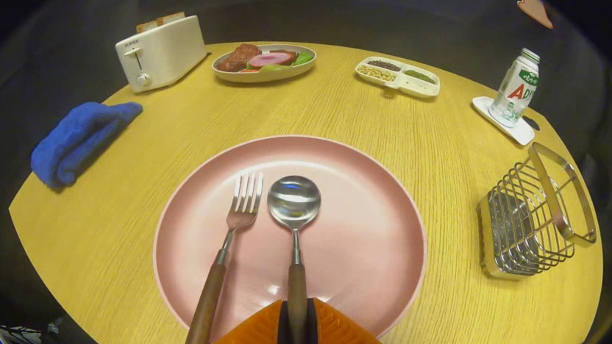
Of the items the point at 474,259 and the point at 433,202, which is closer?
the point at 474,259

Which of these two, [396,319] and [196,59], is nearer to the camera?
[396,319]

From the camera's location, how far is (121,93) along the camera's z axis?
1.355 ft

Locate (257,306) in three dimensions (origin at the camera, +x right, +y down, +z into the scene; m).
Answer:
(-0.033, 0.106, 0.136)

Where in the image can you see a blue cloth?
(76,140)

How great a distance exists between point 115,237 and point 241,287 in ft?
0.51

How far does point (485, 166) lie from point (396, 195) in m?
0.18

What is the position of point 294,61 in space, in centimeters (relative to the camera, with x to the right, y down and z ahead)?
(-2.0, -24.4, 40.5)

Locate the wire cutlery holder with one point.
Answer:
(532,217)

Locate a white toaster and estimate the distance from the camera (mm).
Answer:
(161,51), 316 mm

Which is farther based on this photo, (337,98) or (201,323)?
(337,98)

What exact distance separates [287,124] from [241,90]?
0.456ft

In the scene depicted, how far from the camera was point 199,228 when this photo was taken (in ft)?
0.58

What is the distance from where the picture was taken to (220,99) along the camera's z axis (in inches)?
13.46

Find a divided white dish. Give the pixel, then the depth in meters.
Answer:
(398,76), 0.395 meters

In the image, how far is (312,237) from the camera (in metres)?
0.18

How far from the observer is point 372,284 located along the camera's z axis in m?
0.15

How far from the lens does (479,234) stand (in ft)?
0.59

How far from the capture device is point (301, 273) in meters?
0.14

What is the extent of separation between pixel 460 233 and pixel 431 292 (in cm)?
7.6

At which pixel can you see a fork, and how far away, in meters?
(226, 246), 0.156 meters

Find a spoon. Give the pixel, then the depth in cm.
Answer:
[294,228], 18.0 cm

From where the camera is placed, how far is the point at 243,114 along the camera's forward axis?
1.016 feet
